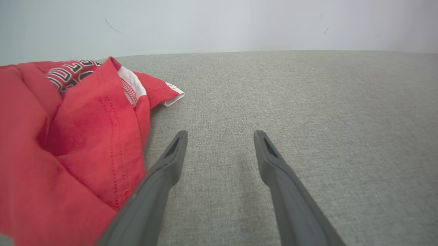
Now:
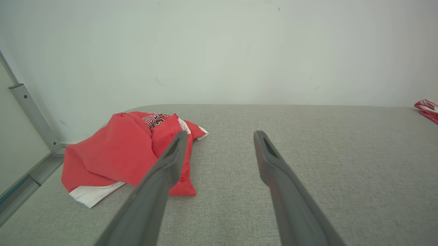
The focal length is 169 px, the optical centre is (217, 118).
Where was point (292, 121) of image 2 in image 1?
[314, 68]
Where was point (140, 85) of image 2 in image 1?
[86, 34]
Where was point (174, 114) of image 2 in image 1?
[110, 61]
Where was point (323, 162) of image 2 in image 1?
[384, 132]
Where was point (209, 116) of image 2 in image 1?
[187, 67]
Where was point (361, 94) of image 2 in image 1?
[377, 38]
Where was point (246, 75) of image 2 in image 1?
[237, 12]
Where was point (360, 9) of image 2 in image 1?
out of view
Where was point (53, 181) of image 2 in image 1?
out of view
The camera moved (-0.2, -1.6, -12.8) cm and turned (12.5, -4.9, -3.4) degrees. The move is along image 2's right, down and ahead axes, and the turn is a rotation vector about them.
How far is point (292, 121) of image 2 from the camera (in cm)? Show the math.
Match in image 1: (314, 68)
Lens distortion: small
Without the rotation = (314, 68) rotated by (-12.5, 4.9, 3.4) degrees = (332, 111)
Shift in x = 332 − 292 = 40 px
Pixels from centre = 332 − 217 = 115 px
Depth = (focal length × move right − pixels from centre × move ahead) ÷ shift = (169 × (-0.2) − 115 × (-12.8)) ÷ 40 = (-33.8 − (-1472)) ÷ 40 = 1438.2 ÷ 40 = 36.0 cm
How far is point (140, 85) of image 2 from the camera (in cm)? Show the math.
Match in image 1: (86, 34)
Lens distortion: too large to triangulate
Depth ≈ 58.9 cm
